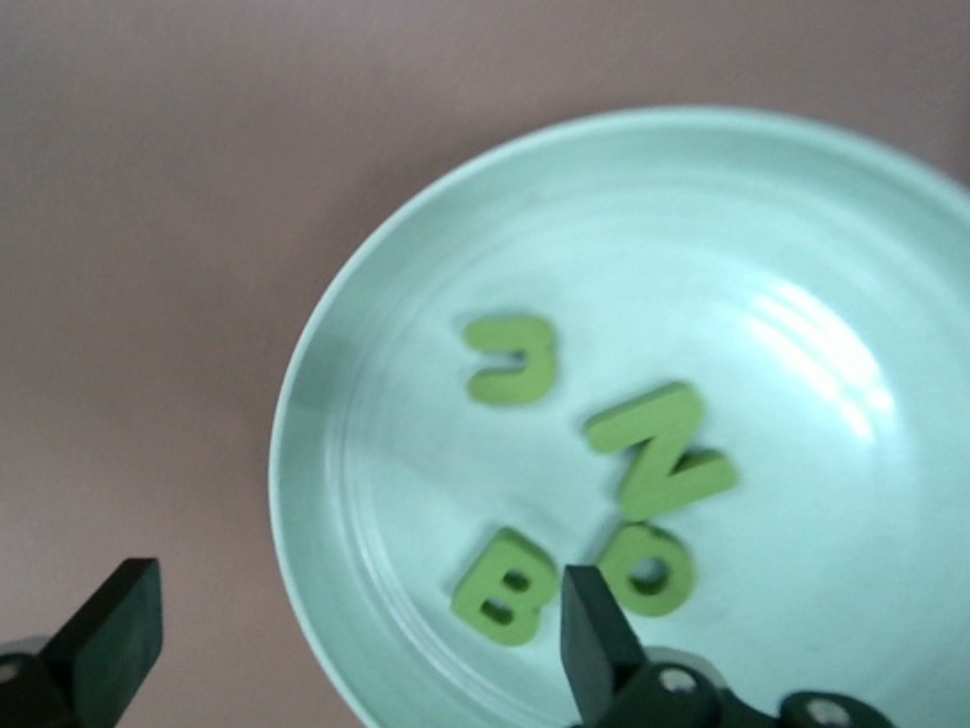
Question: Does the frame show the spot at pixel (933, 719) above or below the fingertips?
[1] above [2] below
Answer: [2]

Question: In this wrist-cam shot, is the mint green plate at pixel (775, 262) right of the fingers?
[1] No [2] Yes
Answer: [2]

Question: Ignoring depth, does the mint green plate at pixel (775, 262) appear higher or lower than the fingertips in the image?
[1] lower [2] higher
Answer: [2]

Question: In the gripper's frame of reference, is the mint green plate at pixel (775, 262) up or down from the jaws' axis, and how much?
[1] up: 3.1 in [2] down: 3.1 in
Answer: [1]

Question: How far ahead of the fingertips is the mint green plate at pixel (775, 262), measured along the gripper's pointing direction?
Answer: 0.4 in.

